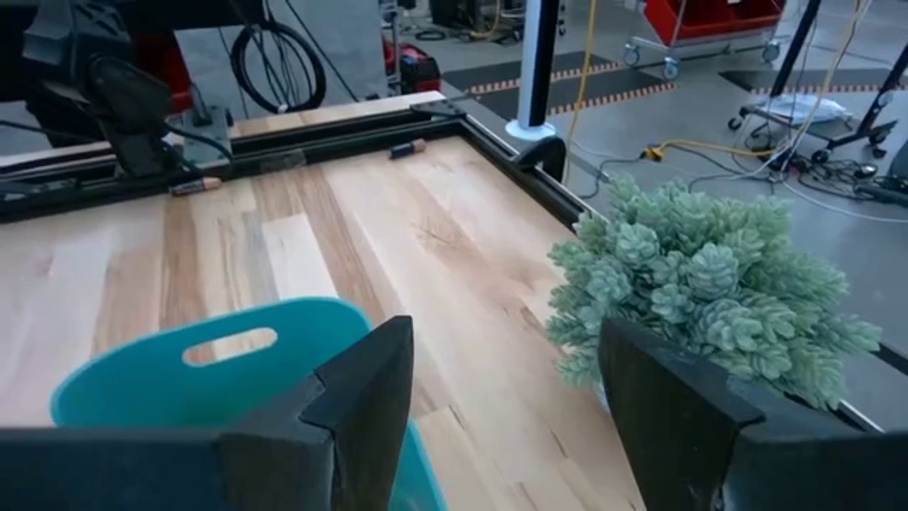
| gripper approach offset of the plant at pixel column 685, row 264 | 10 cm |
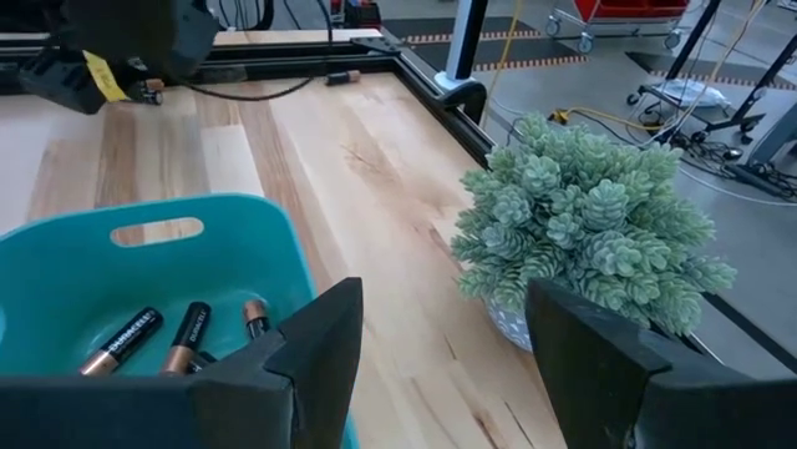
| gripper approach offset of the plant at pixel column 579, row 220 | 9 cm |
